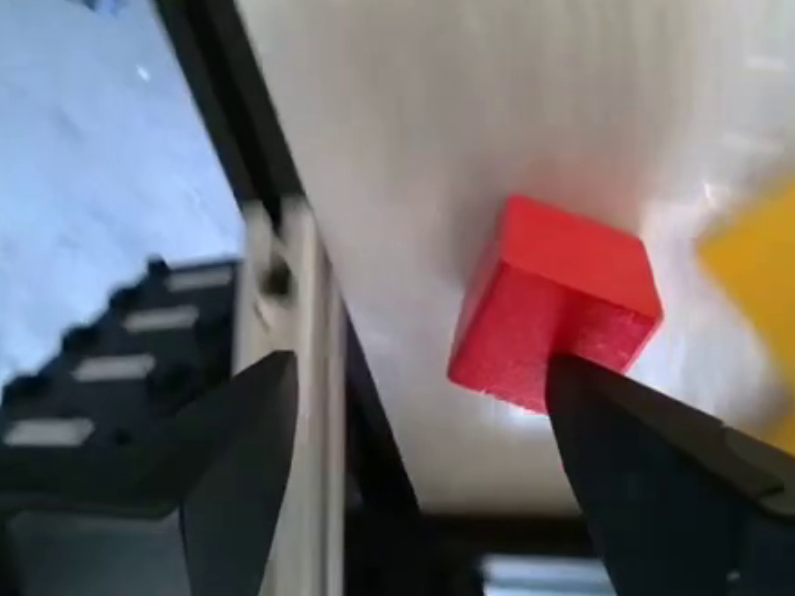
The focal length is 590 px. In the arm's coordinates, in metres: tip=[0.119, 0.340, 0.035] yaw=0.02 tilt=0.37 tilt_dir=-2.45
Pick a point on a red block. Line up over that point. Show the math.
Red block: pixel (562, 298)
Going straight down, the gripper lands at: (444, 342)
Offset right in the image ≈ 0.020 m
Offset up in the image ≈ 0.017 m
Image right, in the arm's axes = (cos(yaw), sin(yaw)) = (cos(0.02), sin(0.02)) = (1.000, 0.020)
Image up, in the arm's axes = (-sin(yaw), cos(yaw)) = (-0.020, 1.000)
Move = offset right · image right + offset up · image up = 0.020 · (1.000, 0.020) + 0.017 · (-0.020, 1.000) = (0.020, 0.017) m
Goal = tip + move = (0.119, 0.340) + (0.020, 0.017) = (0.139, 0.357) m
Distance to move = √(0.020² + 0.017²) = 0.026 m
Lined up before moving (within 0.02 m)? 0.026 ≥ 0.02, so no
